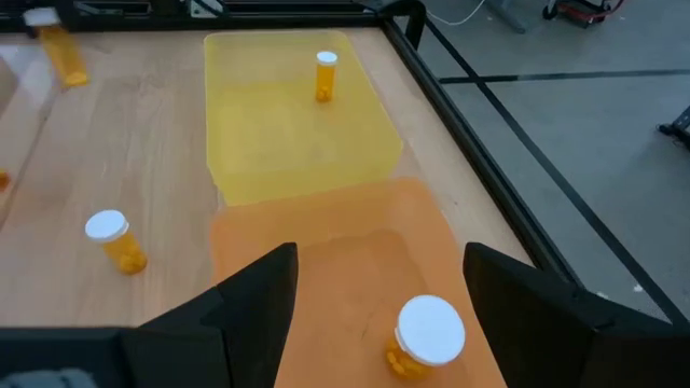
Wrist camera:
Sideways adjustment for the white cap seen at (429, 330)? Give it in cm. A rough figure will do. Spell it out.
right four centimetres
How far away is the bottle seen at (106, 227) from the hand's fingertips? Give it in cm. A rough figure will do. Spell it out.
twenty-four centimetres
Determine the axial distance between the fingertips and the white cap seen at (429, 330). Give it in cm. A rough figure will do. Spell it out.
nine centimetres
